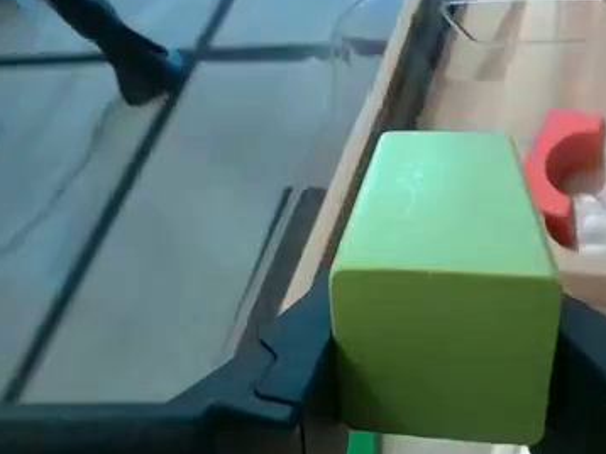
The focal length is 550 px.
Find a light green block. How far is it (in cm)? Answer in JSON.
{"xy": [446, 288], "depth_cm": 7.1}
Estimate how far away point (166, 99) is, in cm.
189.7
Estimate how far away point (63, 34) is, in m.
2.367
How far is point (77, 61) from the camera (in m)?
2.220
